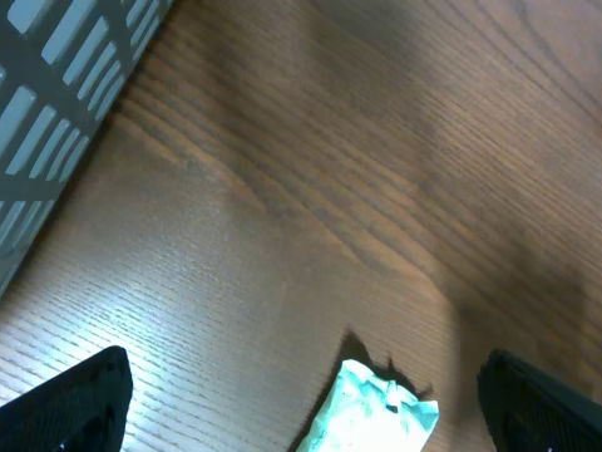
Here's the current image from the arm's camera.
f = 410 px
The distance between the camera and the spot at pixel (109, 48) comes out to sixteen centimetres.
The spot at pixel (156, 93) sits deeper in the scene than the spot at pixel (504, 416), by eighteen centimetres.
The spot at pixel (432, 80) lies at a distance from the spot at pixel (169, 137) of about nineteen centimetres.
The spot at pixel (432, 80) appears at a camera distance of thirty centimetres.
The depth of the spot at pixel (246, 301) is twenty-seven centimetres.
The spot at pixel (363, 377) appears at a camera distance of twenty-seven centimetres.
